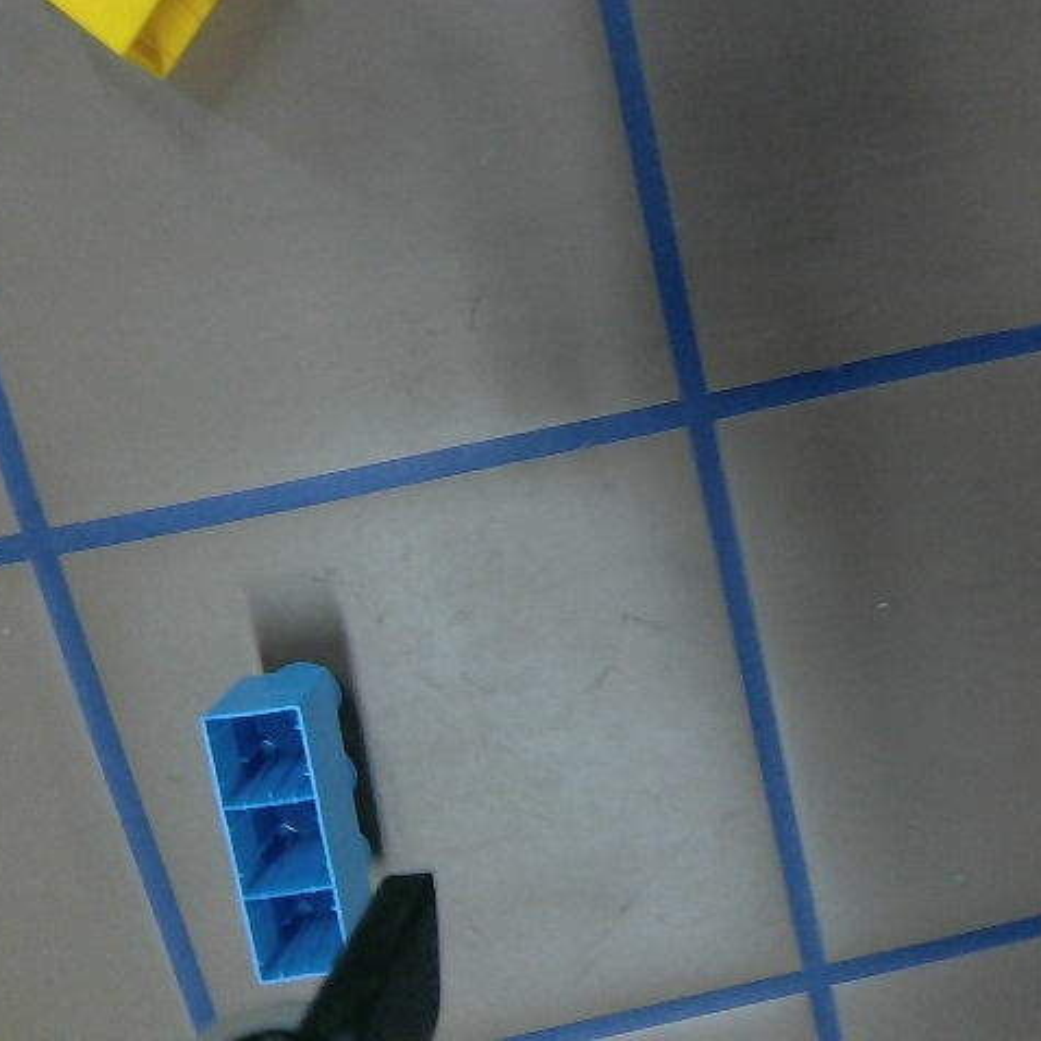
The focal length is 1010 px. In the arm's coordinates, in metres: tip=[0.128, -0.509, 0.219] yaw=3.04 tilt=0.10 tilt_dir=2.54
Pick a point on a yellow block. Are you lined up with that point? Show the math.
Yellow block: pixel (133, 38)
Spot straight below the gripper: (657, 583)
Gap right in the picture ≈ -0.155 m
Gap up in the picture ≈ 0.182 m
Picture right, in the arm's axes = (cos(yaw), sin(yaw)) = (cos(3.04), sin(3.04)) = (-0.995, 0.101)
Picture up, in the arm's axes = (-sin(yaw), cos(yaw)) = (-0.101, -0.995)
Move = gap right × picture right + gap up × picture up = -0.155 × (-0.995, 0.101) + 0.182 × (-0.101, -0.995) = (0.136, -0.197) m
New position = tip + move = (0.128, -0.509) + (0.136, -0.197) = (0.264, -0.706) m
Length of the move = √(0.136² + (-0.197)²) = 0.239 m
Lined up (within 0.02 m)? 0.239 ≥ 0.02, so no
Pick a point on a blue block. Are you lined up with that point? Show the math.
Blue block: pixel (279, 767)
Spot straight below the gripper: (657, 583)
Gap right in the picture ≈ -0.133 m
Gap up in the picture ≈ -0.054 m
Picture right, in the arm's axes = (cos(yaw), sin(yaw)) = (cos(3.04), sin(3.04)) = (-0.995, 0.101)
Picture up, in the arm's axes = (-sin(yaw), cos(yaw)) = (-0.101, -0.995)
Move = gap right × picture right + gap up × picture up = -0.133 × (-0.995, 0.101) + (-0.054) × (-0.101, -0.995) = (0.138, 0.040) m
New position = tip + move = (0.128, -0.509) + (0.138, 0.040) = (0.266, -0.469) m
Length of the move = √(0.138² + 0.040²) = 0.144 m
Lined up (within 0.02 m)? 0.144 ≥ 0.02, so no
